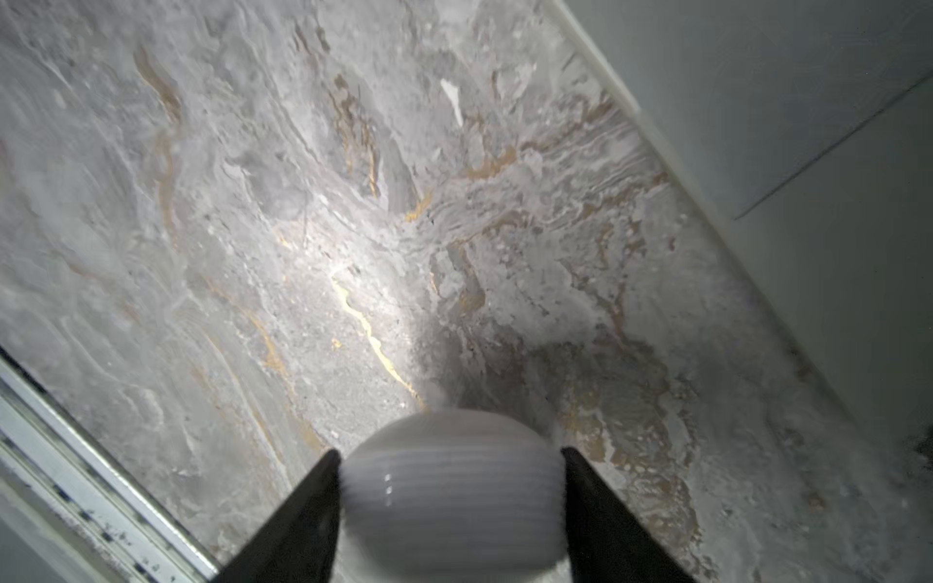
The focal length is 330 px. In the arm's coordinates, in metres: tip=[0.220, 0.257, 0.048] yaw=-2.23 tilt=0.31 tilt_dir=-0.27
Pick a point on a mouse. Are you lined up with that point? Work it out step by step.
Mouse: at (451, 494)
Where the gripper would land: (455, 472)
Offset right in the picture ≈ 0.002 m
Offset up in the picture ≈ 0.013 m (measured in the arm's xy plane; from this camera angle, the point appears below the landing spot)
Picture right, in the arm's axes = (cos(yaw), sin(yaw)) = (cos(-2.23), sin(-2.23)) = (-0.612, -0.790)
Picture up, in the arm's axes = (-sin(yaw), cos(yaw)) = (0.790, -0.612)
Move = offset right * picture right + offset up * picture up = 0.002 * (-0.612, -0.790) + 0.013 * (0.790, -0.612) = (0.009, -0.010) m
Goal = tip + move = (0.220, 0.257) + (0.009, -0.010) = (0.229, 0.247) m
Distance to move = sqrt(0.009^2 + (-0.010)^2) = 0.013 m
Lined up (within 0.02 m)? 0.013 < 0.02, so yes
